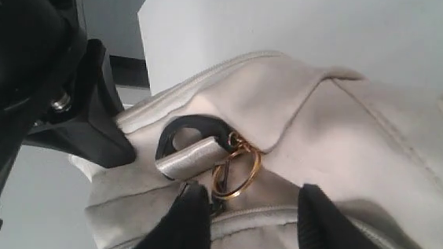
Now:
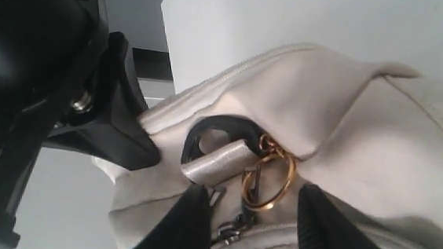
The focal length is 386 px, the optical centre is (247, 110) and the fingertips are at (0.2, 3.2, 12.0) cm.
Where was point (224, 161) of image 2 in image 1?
[195, 157]
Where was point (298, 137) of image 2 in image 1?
[262, 133]
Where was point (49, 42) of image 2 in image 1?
[30, 46]
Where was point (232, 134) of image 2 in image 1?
[203, 132]
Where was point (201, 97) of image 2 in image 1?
[174, 98]
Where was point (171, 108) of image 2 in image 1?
[146, 109]
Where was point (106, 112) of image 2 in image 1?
[84, 112]
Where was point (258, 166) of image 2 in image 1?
[227, 160]
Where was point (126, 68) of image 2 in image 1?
[103, 72]
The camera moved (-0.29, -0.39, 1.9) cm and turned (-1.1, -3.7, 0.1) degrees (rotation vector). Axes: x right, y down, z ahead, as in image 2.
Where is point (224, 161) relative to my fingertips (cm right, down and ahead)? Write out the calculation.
Match in image 1: (195, 157)
Lens distortion: small
Corrected for the turn = (195, 157) rotated by (1.1, 3.7, -0.1) degrees = (220, 149)
Disparity in y = 149 − 161 = -12 px
Pixels from centre = 149 − 110 = 39 px
Depth = (focal length × move down − pixels from centre × move ahead) ÷ disparity = (386 × (-0.39) − 39 × 1.9) ÷ (-12) = (-150.54 − 74.1) ÷ (-12) = -224.64 ÷ (-12) = 18.7 cm
Right of the camera = (x − centre x) × depth ÷ focal length = (224 − 247) × 18.7 ÷ 386 = -1.1 cm
Down from the camera = (y − centre y) × depth ÷ focal length = (161 − 110) × 18.7 ÷ 386 = 2.5 cm
From the fingertips = (right, down, depth) − fingertips = (-1.1, 2.5, 18.7) − (0.2, 3.2, 12.0) = (-1.3, -0.7, 6.7) cm
Would closing now pinch that exact spot? no
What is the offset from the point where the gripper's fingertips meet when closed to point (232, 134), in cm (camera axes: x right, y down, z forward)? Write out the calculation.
Match in image 1: (203, 132)
Lens distortion: small
Corrected for the turn = (203, 132) rotated by (1.1, 3.7, -0.1) degrees = (228, 125)
Disparity in y = 125 − 134 = -9 px, too small to triangulate
Depth by eye ≈ 18.6 cm
Right of the camera = (x − centre x) × depth ÷ focal length = (232 − 247) × 18.6 ÷ 386 = -0.7 cm
Down from the camera = (y − centre y) × depth ÷ focal length = (134 − 110) × 18.6 ÷ 386 = 1.2 cm
From the fingertips = (right, down, depth) − fingertips = (-0.7, 1.2, 18.6) − (0.2, 3.2, 12.0) = (-0.9, -2.0, 6.6) cm
Would closing now pinch that exact spot? no
